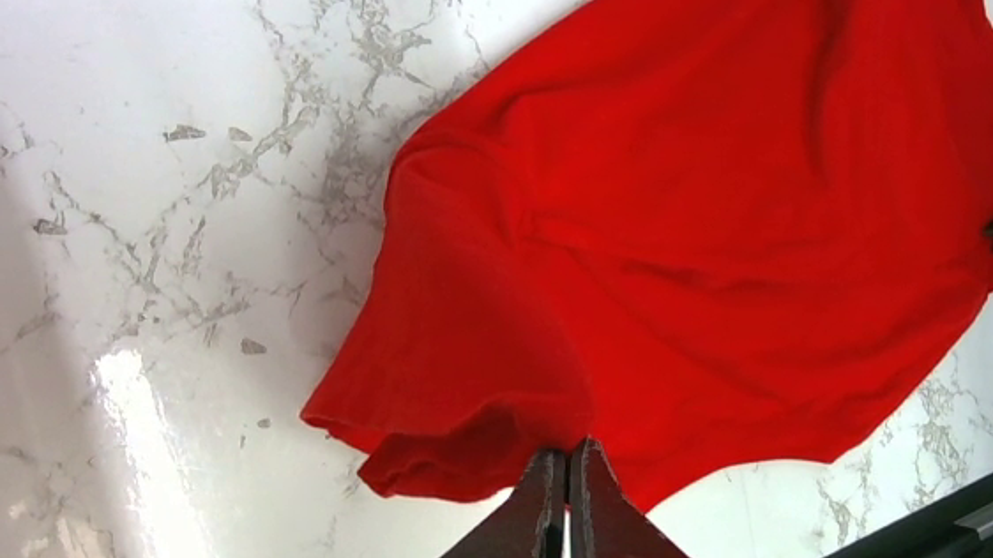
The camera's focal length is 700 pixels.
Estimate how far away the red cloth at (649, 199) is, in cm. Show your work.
True size ≈ 28.7 cm
Opposite edges: (548, 31), (807, 458)
Size in the image = √((807 - 548)² + (458 - 31)²) = 499 px
Depth = focal length × true size / size in the image = 700 × 28.7 / 499 = 40.3 cm
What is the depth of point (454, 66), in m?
0.327
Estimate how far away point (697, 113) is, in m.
0.375
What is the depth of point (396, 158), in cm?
30.3
